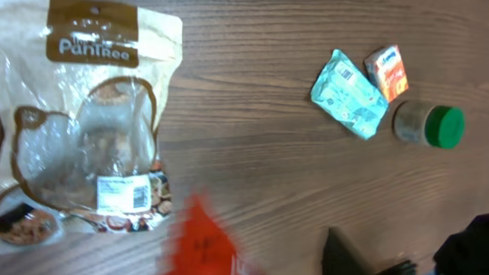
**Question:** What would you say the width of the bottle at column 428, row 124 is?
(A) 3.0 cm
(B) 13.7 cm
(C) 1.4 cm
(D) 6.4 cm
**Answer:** (D)

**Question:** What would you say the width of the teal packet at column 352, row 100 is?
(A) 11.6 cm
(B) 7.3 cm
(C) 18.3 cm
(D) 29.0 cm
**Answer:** (B)

